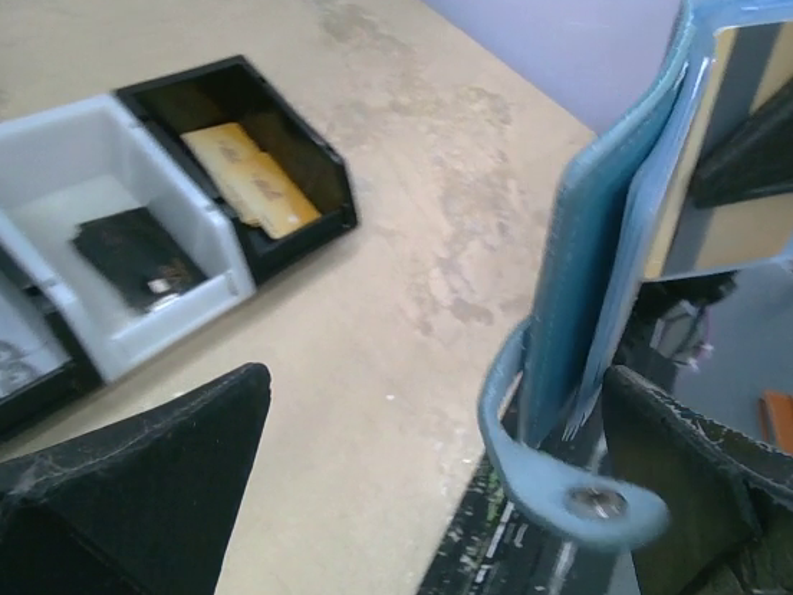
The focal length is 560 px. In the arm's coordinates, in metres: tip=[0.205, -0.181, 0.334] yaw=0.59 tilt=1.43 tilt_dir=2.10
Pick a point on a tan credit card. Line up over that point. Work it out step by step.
Tan credit card: at (260, 183)
Spot straight below the gripper: (436, 379)
Gap right in the picture: about -0.074 m
Gap up in the picture: about 0.308 m
Picture right, in the arm's axes = (cos(yaw), sin(yaw)) = (cos(0.59), sin(0.59)) = (0.831, 0.556)
Picture up, in the arm's axes = (-sin(yaw), cos(yaw)) = (-0.556, 0.831)
Move = gap right * picture right + gap up * picture up = -0.074 * (0.831, 0.556) + 0.308 * (-0.556, 0.831) = (-0.233, 0.215) m
New position = tip + move = (0.205, -0.181) + (-0.233, 0.215) = (-0.028, 0.034) m
Distance to move = sqrt((-0.233)^2 + 0.215^2) = 0.317 m
Lined up before the move (within 0.02 m)? 0.317 >= 0.02, so no
